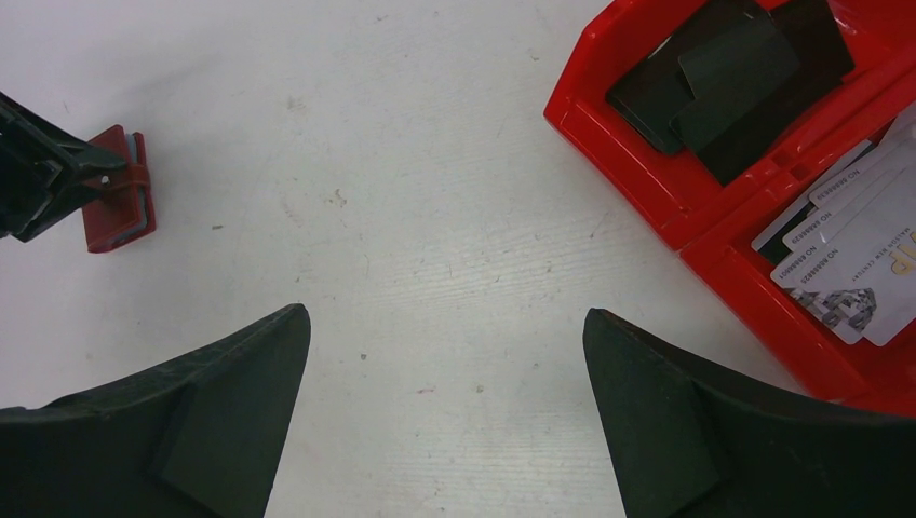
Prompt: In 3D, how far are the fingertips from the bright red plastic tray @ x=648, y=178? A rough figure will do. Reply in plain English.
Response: The Euclidean distance from the gripper fingertips to the bright red plastic tray @ x=648, y=178 is 0.18 m.

